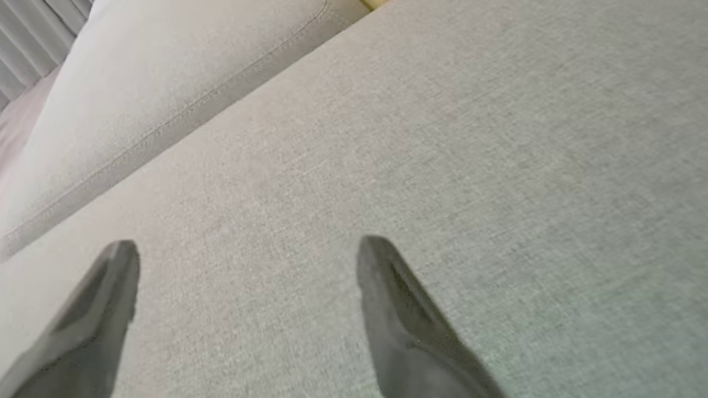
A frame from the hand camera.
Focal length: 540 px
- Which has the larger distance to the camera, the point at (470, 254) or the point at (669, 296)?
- the point at (470, 254)
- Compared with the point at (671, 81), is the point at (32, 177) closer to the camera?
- no
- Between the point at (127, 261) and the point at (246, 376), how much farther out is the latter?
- 105 mm
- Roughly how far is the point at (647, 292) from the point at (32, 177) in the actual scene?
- 675 mm
